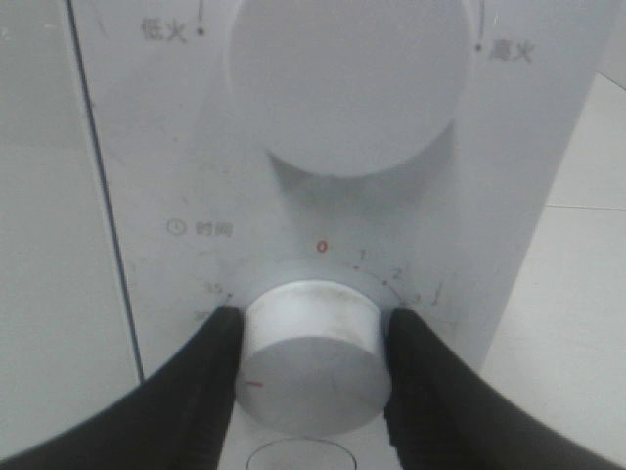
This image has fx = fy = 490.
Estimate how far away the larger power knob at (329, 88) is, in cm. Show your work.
Actual span ≈ 3.4 cm
Opposite edges: (232, 88), (462, 88)
Apparent span = 462 − 232 = 230 px
Distance = focal length × actual span ÷ apparent span = 490 × 3.4 ÷ 230 = 7.2 cm
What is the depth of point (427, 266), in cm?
11.3
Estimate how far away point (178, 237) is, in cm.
10.9
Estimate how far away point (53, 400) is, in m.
0.14
